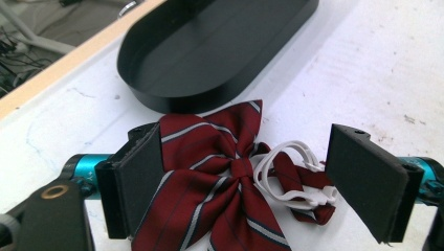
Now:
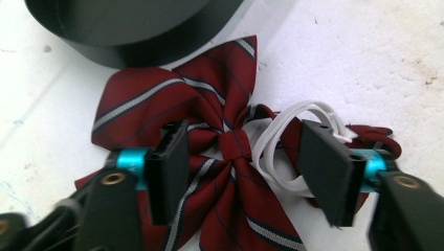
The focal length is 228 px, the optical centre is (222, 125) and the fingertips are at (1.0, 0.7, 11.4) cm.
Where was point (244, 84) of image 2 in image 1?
[251, 129]
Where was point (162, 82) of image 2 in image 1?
[195, 123]
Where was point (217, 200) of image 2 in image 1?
[226, 206]
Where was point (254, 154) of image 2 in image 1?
[255, 173]
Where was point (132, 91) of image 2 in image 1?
[174, 128]
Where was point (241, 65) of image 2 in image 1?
[250, 117]
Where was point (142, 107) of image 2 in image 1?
[180, 139]
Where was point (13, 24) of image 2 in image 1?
[98, 79]
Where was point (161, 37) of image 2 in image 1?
[200, 95]
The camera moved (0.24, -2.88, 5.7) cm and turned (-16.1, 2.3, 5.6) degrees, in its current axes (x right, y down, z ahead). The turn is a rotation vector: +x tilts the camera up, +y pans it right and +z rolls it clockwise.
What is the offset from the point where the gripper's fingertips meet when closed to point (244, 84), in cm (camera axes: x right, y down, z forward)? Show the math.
In image 1: (251, 129)
Lens distortion: small
Without the rotation = (251, 129) rotated by (16.1, -2.3, -5.6) degrees = (240, 61)
Shift in y = 61 - 84 = -23 px
Pixels from centre = 61 - 125 = -64 px
Depth = (focal length * move down - pixels from centre * move ahead) / shift = (228 * (-2.88) - (-64) * 5.7) / (-23) = (-656.64 - (-364.8)) / (-23) = -291.84 / (-23) = 12.7 cm
Right of the camera = (x - centre x) * depth / focal length = (244 - 222) * 12.7 / 228 = 1.2 cm
Down from the camera = (y - centre y) * depth / focal length = (84 - 125) * 12.7 / 228 = -2.3 cm
From the fingertips = (right, down, depth) - fingertips = (1.2, -2.3, 12.7) - (1.0, 0.7, 11.4) = (0.2, -3.0, 1.3) cm
Would closing now pinch that exact spot? no
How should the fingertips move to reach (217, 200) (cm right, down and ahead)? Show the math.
In image 1: (226, 206)
Lens distortion: small
Without the rotation = (226, 206) rotated by (16.1, -2.3, -5.6) degrees = (221, 139)
Shift in y = 139 - 200 = -61 px
Pixels from centre = 139 - 125 = 14 px
Depth = (focal length * move down - pixels from centre * move ahead) / shift = (228 * (-2.88) - 14 * 5.7) / (-61) = (-656.64 - 79.8) / (-61) = -736.44 / (-61) = 12.1 cm
Right of the camera = (x - centre x) * depth / focal length = (217 - 222) * 12.1 / 228 = -0.3 cm
Down from the camera = (y - centre y) * depth / focal length = (200 - 125) * 12.1 / 228 = 4.0 cm
From the fingertips = (right, down, depth) - fingertips = (-0.3, 4.0, 12.1) - (1.0, 0.7, 11.4) = (-1.3, 3.3, 0.7) cm
Would closing now pinch that exact spot? no
